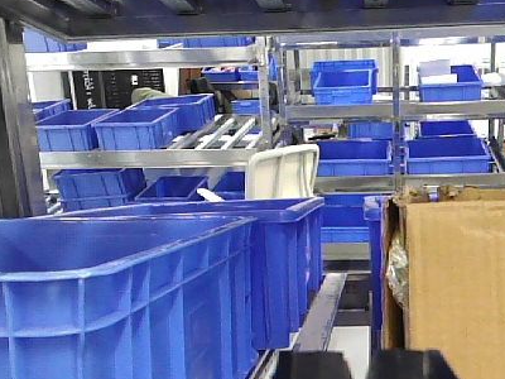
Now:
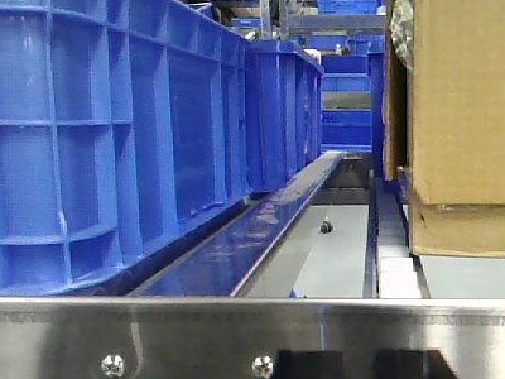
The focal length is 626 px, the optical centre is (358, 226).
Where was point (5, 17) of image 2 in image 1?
[42, 339]
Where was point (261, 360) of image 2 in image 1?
out of view
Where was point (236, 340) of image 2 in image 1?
out of view
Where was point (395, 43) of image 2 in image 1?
[391, 287]
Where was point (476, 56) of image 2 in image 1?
[466, 301]
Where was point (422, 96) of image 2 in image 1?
[418, 336]
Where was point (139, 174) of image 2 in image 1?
out of view
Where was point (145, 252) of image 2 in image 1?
out of view
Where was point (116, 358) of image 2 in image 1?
out of view
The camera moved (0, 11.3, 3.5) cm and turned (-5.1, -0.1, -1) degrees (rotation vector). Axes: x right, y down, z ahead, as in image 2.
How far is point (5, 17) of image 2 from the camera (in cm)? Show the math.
In image 1: (42, 339)
Lens distortion: small
Without the rotation = (42, 339) rotated by (5.1, 0.1, 1) degrees = (46, 277)
Disparity in y = 277 - 17 = 260 px
Pixels from centre = 277 - 226 = 51 px
Depth = (focal length * move down - pixels from centre * move ahead) / disparity = (626 * 11.3 - 51 * 3.5) / 260 = (7073.8 - 178.5) / 260 = 6895.3 / 260 = 26.5 cm
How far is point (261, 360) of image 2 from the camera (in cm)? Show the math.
In image 1: out of view, so can't triangulate
Depth ≈ 23.7 cm
